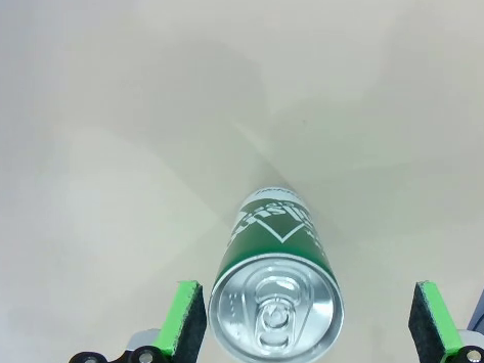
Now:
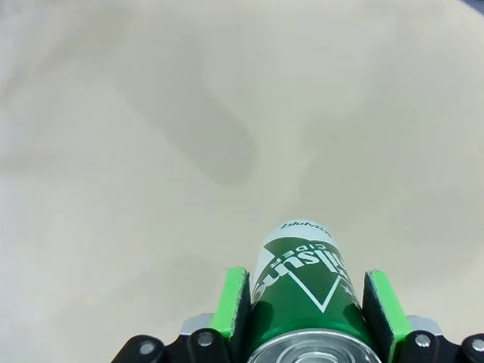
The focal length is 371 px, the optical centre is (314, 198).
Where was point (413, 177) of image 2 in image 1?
[215, 77]
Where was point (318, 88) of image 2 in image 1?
[84, 2]
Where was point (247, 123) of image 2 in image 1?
[22, 65]
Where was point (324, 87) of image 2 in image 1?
out of view
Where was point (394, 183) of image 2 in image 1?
[187, 91]
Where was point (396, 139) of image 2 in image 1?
[182, 33]
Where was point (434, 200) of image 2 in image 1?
[254, 105]
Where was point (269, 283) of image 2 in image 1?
moved
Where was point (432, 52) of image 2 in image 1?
out of view
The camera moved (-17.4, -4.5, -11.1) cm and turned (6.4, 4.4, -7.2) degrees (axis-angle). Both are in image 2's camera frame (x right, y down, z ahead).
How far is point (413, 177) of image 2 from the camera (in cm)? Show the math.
Same point in image 1: (215, 77)
Lens distortion: too large to triangulate
Depth by eye ≈ 35.4 cm
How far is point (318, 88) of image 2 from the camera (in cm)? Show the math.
Same point in image 1: (84, 2)
Lens distortion: too large to triangulate
Depth by eye ≈ 32.7 cm
